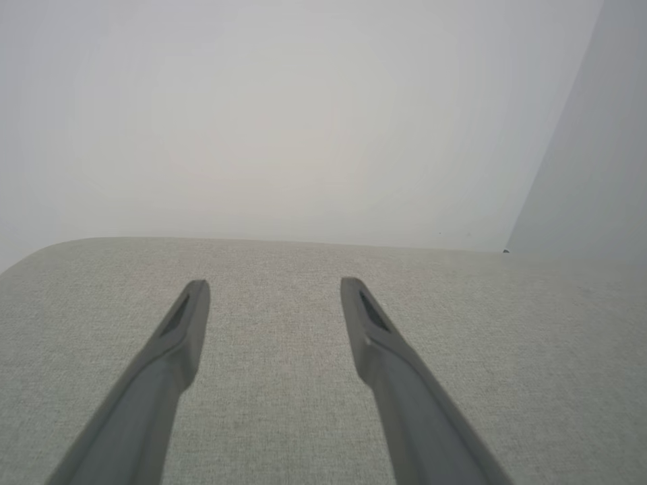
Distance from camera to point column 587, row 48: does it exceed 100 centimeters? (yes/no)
No
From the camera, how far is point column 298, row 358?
Close to 27.6 centimeters.
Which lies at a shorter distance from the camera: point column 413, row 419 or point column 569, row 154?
It looks like point column 413, row 419 is nearer.
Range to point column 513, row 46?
The camera is 59.6 centimeters from point column 513, row 46.
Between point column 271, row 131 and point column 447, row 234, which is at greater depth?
It would be point column 447, row 234.
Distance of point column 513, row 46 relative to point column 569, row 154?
That's roughly 26.1 centimeters.
